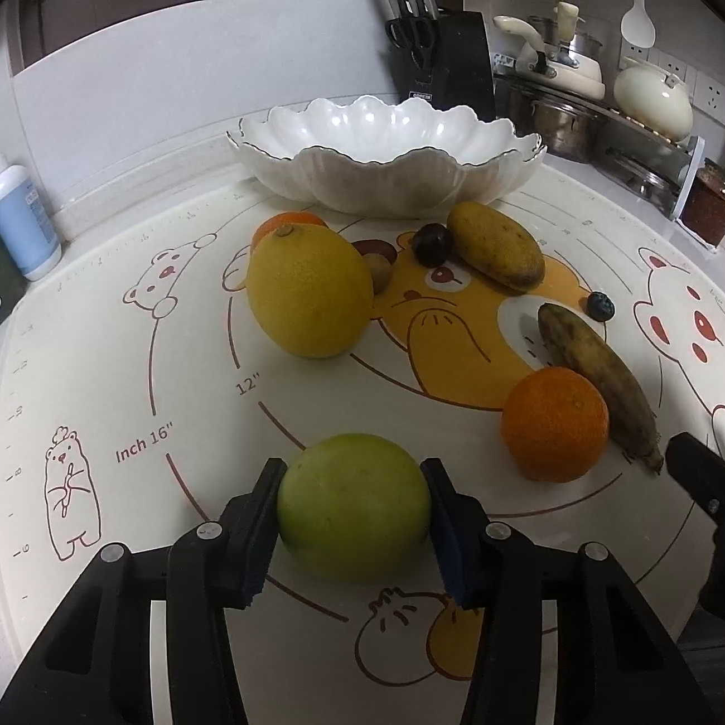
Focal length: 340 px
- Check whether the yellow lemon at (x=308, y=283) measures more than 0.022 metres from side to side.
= Yes.
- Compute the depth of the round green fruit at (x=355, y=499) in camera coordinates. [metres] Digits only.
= 0.083
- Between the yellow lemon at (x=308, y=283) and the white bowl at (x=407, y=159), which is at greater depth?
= white bowl
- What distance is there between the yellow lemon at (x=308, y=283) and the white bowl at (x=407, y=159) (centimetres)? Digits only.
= 10.8
